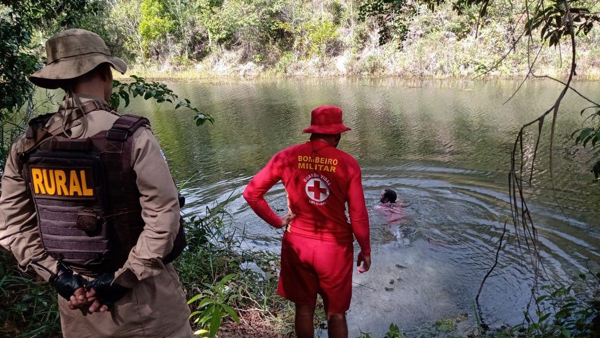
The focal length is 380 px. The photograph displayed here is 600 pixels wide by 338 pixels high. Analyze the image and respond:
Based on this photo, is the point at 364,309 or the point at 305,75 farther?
the point at 305,75

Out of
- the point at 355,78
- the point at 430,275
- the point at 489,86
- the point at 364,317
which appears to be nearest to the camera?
the point at 364,317

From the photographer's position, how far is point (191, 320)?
9.28 feet

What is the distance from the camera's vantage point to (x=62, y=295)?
1.53m

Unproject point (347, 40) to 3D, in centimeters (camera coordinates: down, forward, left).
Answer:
(-851, 2506, -312)

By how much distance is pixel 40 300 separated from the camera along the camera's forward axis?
264cm

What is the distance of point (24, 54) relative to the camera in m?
4.00

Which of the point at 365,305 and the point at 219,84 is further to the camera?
the point at 219,84

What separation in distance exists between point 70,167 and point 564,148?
31.7 feet

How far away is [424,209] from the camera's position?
6051 millimetres

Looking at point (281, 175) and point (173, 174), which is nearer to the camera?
point (281, 175)

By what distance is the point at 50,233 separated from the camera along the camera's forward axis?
1516 mm

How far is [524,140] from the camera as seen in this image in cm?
885

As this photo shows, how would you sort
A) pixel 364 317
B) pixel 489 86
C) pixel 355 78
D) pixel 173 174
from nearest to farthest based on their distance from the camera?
pixel 364 317 < pixel 173 174 < pixel 489 86 < pixel 355 78

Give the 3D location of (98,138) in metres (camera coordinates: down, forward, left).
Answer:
(-0.12, 1.42, 0.76)

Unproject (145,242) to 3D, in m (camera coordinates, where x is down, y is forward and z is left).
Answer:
(0.29, 1.46, 0.60)

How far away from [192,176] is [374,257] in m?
3.99

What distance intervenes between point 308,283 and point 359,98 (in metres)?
13.7

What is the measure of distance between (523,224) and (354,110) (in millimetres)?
12252

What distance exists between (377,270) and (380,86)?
15.0 metres

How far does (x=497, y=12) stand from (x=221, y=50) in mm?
19854

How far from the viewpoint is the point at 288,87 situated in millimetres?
20141

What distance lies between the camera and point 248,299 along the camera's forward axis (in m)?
3.29
